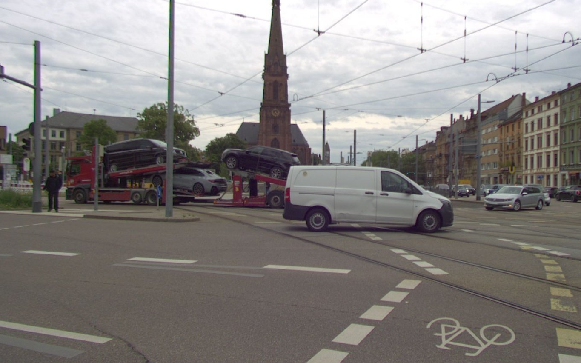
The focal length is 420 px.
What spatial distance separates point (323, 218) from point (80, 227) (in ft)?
26.3

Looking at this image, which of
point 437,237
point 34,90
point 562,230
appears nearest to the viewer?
point 437,237

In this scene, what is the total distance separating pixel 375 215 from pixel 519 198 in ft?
49.4

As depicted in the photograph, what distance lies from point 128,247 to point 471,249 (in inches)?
298

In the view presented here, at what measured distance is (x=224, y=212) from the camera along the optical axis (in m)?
20.5

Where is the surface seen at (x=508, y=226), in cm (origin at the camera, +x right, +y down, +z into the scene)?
(743, 150, 1397)

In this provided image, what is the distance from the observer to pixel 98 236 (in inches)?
463

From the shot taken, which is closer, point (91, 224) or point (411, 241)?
point (411, 241)

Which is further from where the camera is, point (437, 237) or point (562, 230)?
point (562, 230)

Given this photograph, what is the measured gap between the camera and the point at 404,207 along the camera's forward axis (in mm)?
11723

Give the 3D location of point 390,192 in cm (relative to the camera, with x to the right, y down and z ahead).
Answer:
(284, 30, 1178)

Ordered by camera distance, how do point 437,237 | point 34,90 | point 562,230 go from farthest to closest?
point 34,90 > point 562,230 > point 437,237

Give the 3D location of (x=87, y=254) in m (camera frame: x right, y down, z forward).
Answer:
(-4.12, 1.45, 9.02)

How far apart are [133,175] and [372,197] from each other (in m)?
18.5

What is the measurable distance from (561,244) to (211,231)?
9201 millimetres

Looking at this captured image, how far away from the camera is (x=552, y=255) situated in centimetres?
781

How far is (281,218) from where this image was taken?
1201 cm

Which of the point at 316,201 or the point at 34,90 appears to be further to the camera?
the point at 34,90

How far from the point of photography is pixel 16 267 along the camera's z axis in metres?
7.83

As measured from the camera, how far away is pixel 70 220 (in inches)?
646

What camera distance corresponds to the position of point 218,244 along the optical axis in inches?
389

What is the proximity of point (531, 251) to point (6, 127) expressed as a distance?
60.1m

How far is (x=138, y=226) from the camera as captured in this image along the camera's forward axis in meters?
14.2
